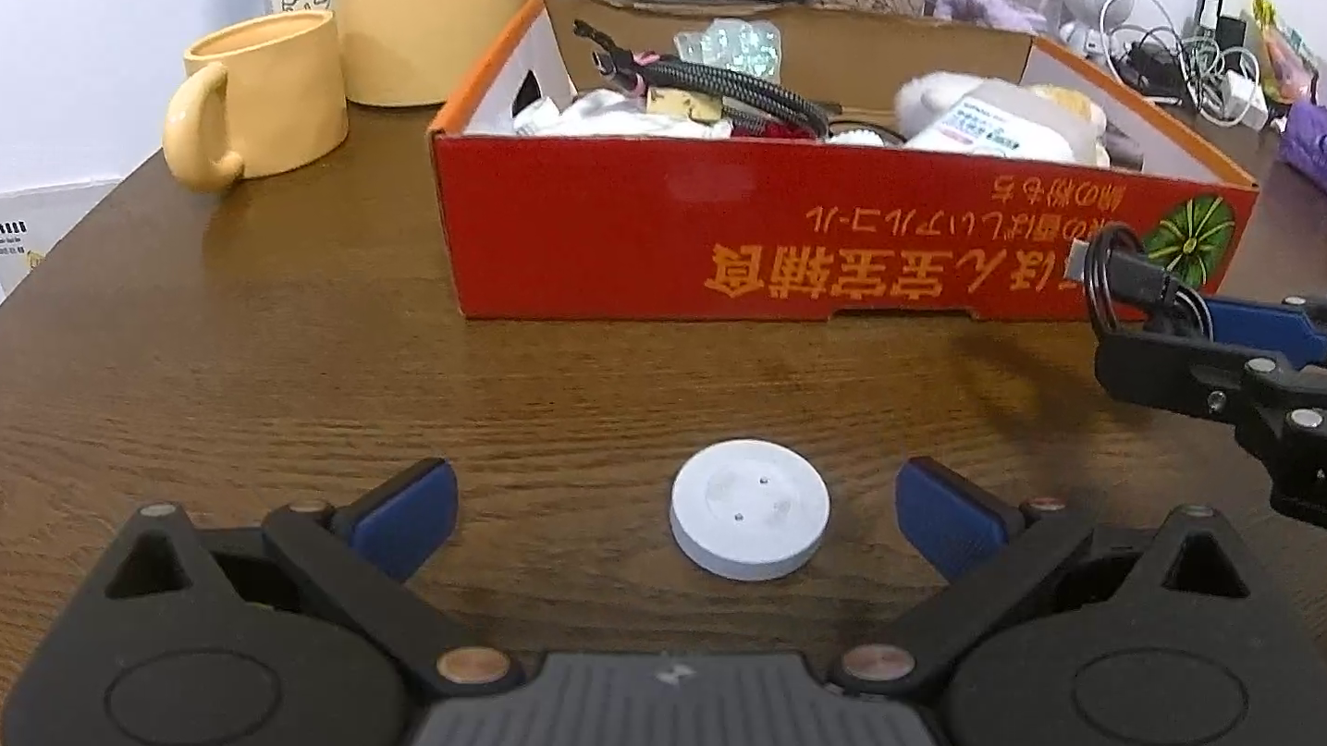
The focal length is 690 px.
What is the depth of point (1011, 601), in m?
0.068
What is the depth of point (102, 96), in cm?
63.6
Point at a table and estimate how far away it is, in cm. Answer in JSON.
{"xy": [312, 371], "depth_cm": 21.8}
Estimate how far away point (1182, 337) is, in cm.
14.6
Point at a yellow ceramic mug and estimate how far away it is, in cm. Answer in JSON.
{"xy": [256, 103], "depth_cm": 31.7}
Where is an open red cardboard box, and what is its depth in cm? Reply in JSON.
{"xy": [775, 240], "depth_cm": 22.5}
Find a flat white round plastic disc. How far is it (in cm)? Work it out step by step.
Position in the image: (750, 521)
Opposite edges: (669, 510), (830, 510)
Span in the image = 830 - 669 = 161 px
True span ≈ 4.2 cm
Distance = focal length × true span / span in the image = 690 × 4.2 / 161 = 18.0 cm
